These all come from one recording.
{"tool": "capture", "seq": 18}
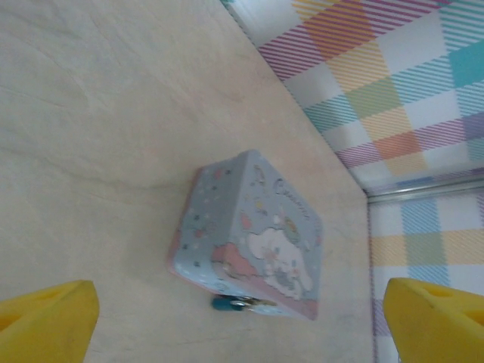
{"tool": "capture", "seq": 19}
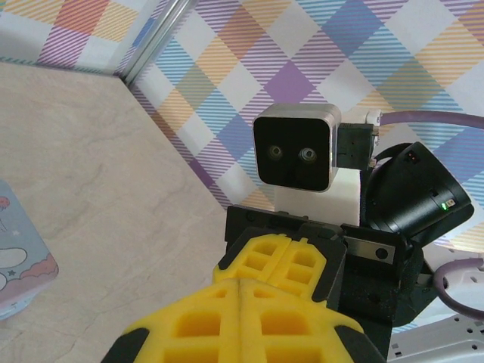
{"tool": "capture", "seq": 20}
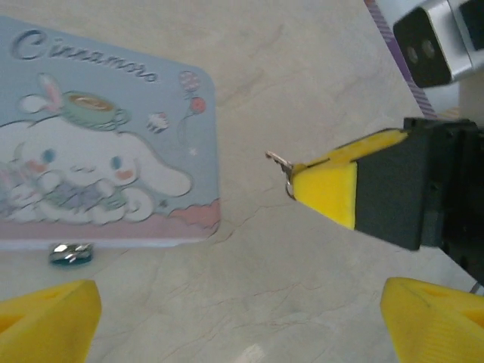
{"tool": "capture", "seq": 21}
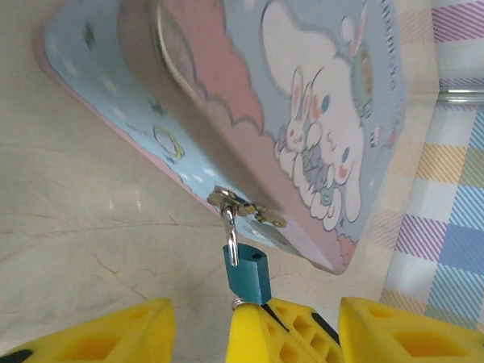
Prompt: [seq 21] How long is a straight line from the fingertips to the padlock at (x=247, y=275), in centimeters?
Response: 5.7

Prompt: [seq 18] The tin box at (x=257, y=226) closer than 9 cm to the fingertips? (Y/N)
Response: N

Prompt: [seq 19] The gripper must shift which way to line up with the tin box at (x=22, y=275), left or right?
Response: left

